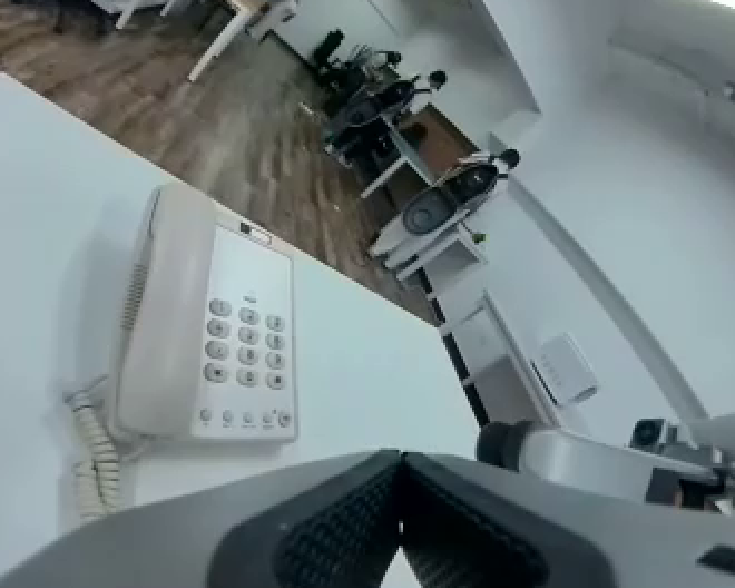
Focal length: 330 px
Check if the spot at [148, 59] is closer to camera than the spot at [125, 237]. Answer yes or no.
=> No
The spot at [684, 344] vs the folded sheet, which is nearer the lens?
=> No folded sheet in this image
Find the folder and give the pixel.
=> Not in frame
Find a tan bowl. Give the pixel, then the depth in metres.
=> Tan bowl not visible
